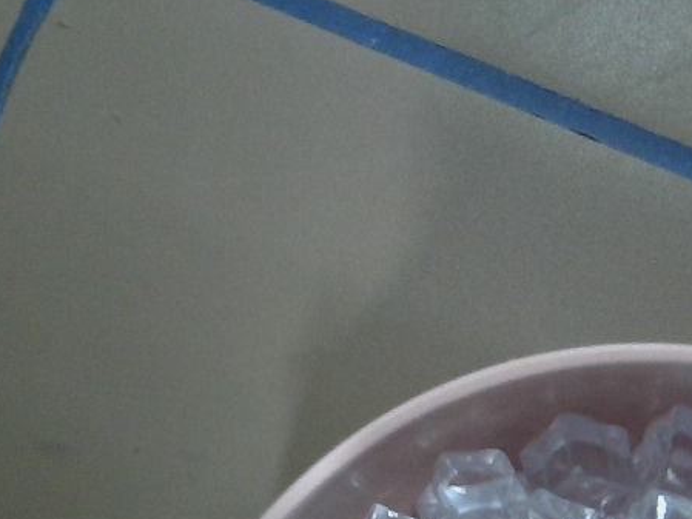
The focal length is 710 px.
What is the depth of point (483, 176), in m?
0.24
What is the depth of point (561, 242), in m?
0.24
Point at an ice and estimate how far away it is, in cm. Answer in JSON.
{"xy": [580, 459], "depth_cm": 19.1}
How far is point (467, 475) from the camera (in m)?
0.19
